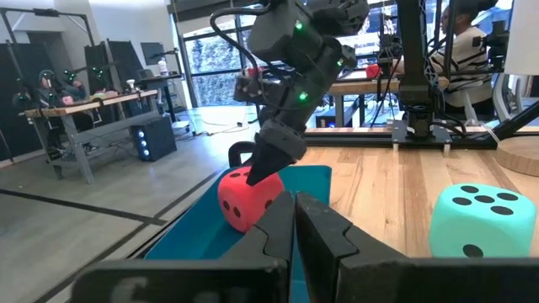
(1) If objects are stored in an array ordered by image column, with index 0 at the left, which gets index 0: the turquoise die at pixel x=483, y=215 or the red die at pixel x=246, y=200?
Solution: the red die
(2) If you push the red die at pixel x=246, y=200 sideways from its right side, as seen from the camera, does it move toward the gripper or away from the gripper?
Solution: away from the gripper
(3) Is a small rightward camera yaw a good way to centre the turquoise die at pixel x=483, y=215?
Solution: yes
